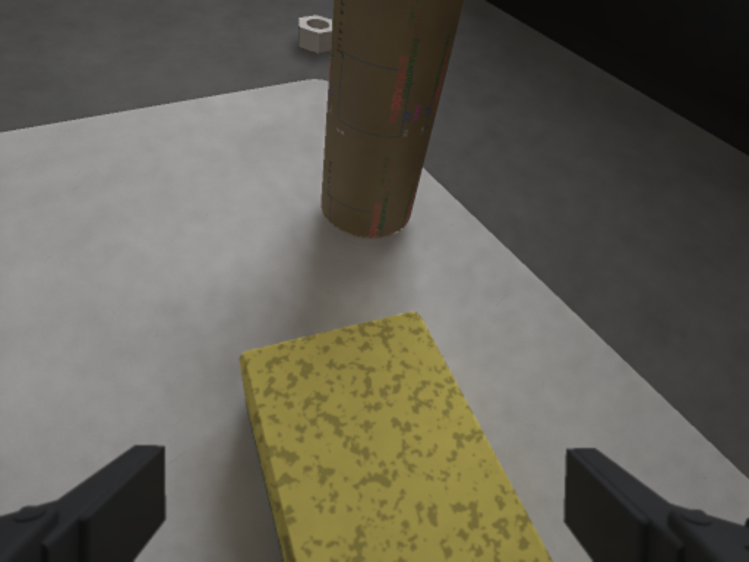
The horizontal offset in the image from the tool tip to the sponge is 0.4 centimeters right.
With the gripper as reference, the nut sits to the left.
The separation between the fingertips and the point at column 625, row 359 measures 17.7 centimeters.
